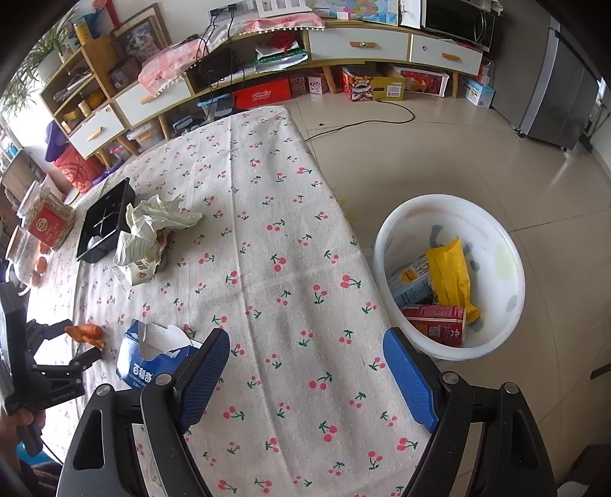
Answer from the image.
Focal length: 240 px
**Find the depth of the spot at x=267, y=436. Use inches. Round it.**
6

**Which is the far one, the spot at x=171, y=156 or the spot at x=300, y=394?**
spot at x=171, y=156

**Depth to the spot at x=331, y=151, please. Use inches. Round it.**
29

**i need the depth for the spot at x=421, y=100
Use inches. Round it.**
35

**Which sits in front relative to the camera, the spot at x=358, y=98 or the spot at x=136, y=255?**
spot at x=136, y=255

